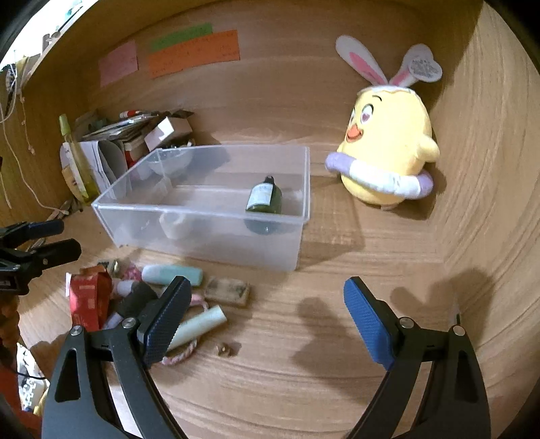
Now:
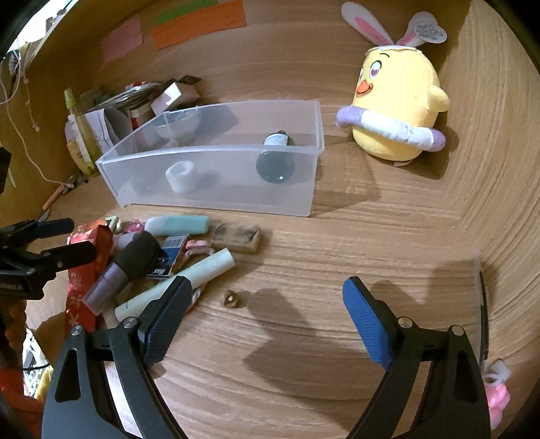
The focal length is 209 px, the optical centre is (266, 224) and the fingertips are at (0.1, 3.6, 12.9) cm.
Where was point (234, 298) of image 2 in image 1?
[226, 349]
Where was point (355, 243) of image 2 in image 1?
[337, 296]
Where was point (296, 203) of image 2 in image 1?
[282, 259]
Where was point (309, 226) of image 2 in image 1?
[295, 280]
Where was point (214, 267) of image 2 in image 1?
[208, 321]
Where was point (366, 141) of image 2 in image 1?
[353, 188]
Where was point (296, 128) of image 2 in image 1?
[286, 169]
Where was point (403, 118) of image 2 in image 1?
[392, 167]
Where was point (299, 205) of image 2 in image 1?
[285, 260]
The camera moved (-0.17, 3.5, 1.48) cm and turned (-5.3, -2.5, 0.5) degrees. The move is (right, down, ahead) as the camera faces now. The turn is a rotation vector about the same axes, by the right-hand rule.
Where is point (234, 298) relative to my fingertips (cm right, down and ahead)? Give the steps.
Same point in image 1: (226, 349)
Lens distortion: too large to triangulate
Depth by eye ~ 14.2 cm
Right of the camera ~ -2.3 cm
Down from the camera ~ 5.3 cm
Offset = (right, down, depth) - fingertips = (-2.3, 5.3, 14.2) - (0.1, 3.6, 12.9) = (-2.4, 1.7, 1.3) cm
Between the fingers? no
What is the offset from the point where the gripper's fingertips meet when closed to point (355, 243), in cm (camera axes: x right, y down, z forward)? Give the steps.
Same point in image 1: (337, 296)
Lens distortion: too large to triangulate
Depth by eye ~ 17.2 cm
Right of the camera ~ 7.9 cm
Down from the camera ~ 1.7 cm
Offset = (right, down, depth) - fingertips = (7.9, 1.7, 17.2) - (0.1, 3.6, 12.9) = (7.8, -1.9, 4.3) cm
Between the fingers? no
